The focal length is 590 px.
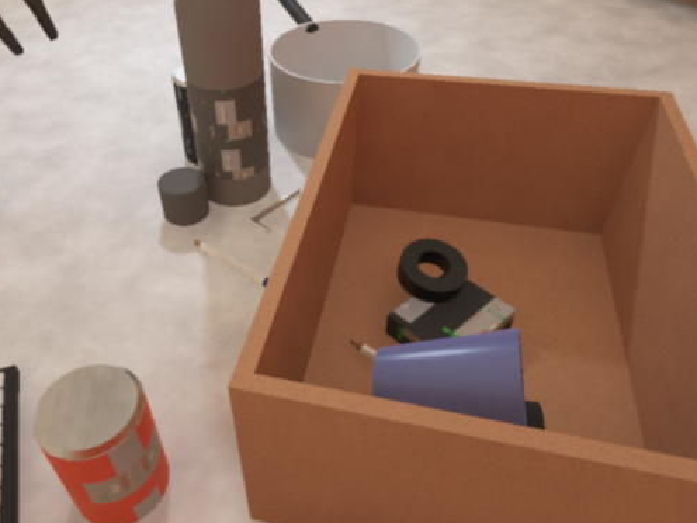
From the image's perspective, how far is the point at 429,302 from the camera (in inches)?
22.26

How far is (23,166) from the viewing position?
0.755m

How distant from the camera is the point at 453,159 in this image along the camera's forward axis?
0.651m

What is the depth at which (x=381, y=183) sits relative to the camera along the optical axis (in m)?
0.687

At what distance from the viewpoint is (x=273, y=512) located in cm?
42.1

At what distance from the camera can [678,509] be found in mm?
318

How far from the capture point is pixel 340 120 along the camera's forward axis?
53.2 cm

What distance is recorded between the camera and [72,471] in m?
0.361

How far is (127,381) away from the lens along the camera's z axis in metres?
0.389
